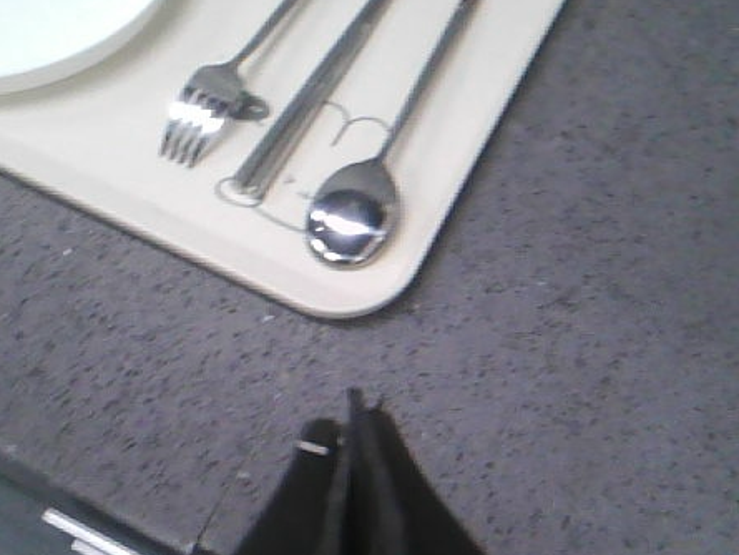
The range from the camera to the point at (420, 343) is 32.2 centimeters.
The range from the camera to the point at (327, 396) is 30.9 centimeters.
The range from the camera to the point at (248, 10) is 40.8 centimeters.
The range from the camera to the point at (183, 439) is 29.6 centimeters.
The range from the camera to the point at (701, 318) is 33.6 centimeters.
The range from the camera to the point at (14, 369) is 30.5 centimeters.
